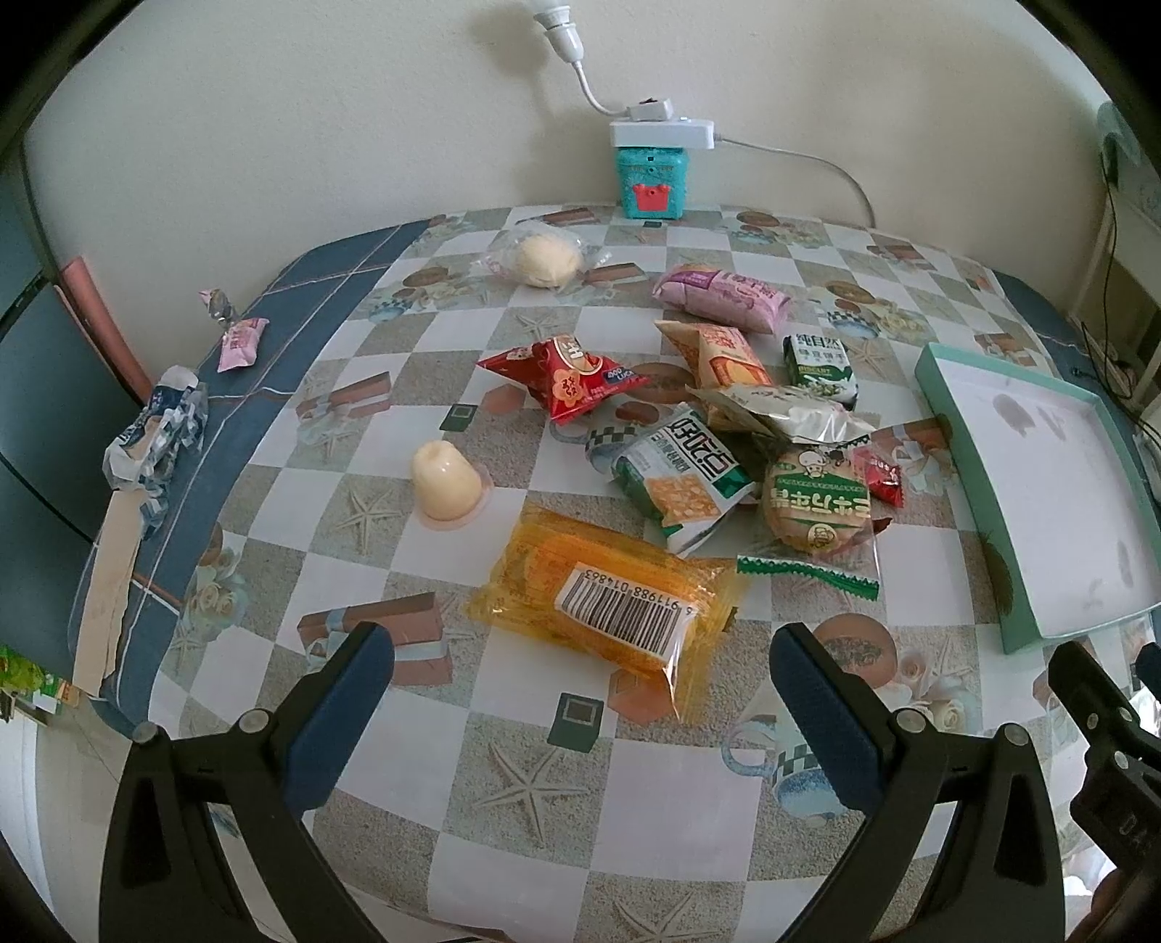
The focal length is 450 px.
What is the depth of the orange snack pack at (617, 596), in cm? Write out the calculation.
True span ~ 9.7 cm
Opposite edges: (508, 542), (715, 644)
Apparent span = sqrt((715 - 508)**2 + (644 - 542)**2) = 231 px
Depth = focal length * true span / apparent span = 450 * 9.7 / 231 = 18.9 cm
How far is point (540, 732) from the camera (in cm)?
17.7
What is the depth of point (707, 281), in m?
0.295
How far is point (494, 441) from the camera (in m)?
0.274
